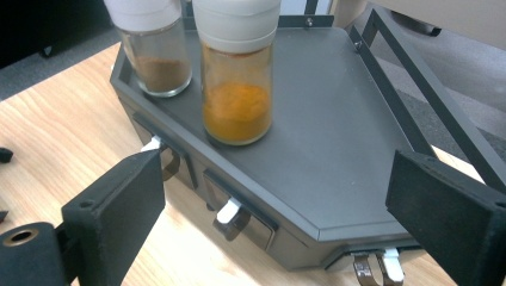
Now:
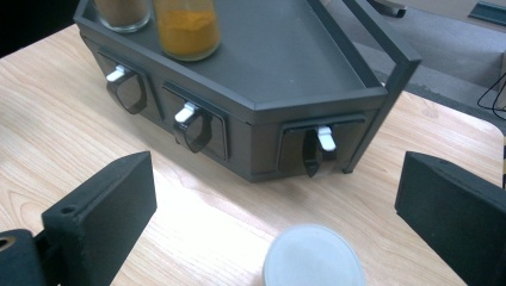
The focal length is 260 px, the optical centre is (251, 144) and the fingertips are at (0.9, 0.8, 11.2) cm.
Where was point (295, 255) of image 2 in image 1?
out of view
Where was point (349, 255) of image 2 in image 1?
out of view
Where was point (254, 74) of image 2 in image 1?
[310, 168]
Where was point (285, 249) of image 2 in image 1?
out of view
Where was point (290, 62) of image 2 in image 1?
[350, 152]
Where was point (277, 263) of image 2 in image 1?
out of view
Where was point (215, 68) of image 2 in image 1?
[265, 157]
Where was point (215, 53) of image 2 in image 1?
[264, 136]
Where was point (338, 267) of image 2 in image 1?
out of view
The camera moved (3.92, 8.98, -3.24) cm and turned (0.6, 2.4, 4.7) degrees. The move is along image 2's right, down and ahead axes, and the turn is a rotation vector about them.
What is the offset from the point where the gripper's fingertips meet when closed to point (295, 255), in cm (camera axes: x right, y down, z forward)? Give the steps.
Same point in image 1: out of view, so can't triangulate
Depth ≈ 14.3 cm
Right of the camera = (x - centre x) * depth / focal length = (295 - 251) * 14.3 / 260 = 2.4 cm
Down from the camera = (y - centre y) * depth / focal length = (255 - 144) * 14.3 / 260 = 6.1 cm
From the fingertips = (right, down, depth) - fingertips = (2.4, 6.1, 14.3) - (0.9, 0.8, 11.2) = (1.5, 5.3, 3.1) cm
If I closed now, would that point be between the fingertips? no
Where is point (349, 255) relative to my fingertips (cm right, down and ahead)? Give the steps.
Same point in image 1: out of view, so can't triangulate
Depth ≈ 14.5 cm
Right of the camera = (x - centre x) * depth / focal length = (349 - 251) * 14.5 / 260 = 5.5 cm
Down from the camera = (y - centre y) * depth / focal length = (255 - 144) * 14.5 / 260 = 6.2 cm
From the fingertips = (right, down, depth) - fingertips = (5.5, 6.2, 14.5) - (0.9, 0.8, 11.2) = (4.6, 5.4, 3.3) cm
If I closed now, would that point be between the fingertips? no
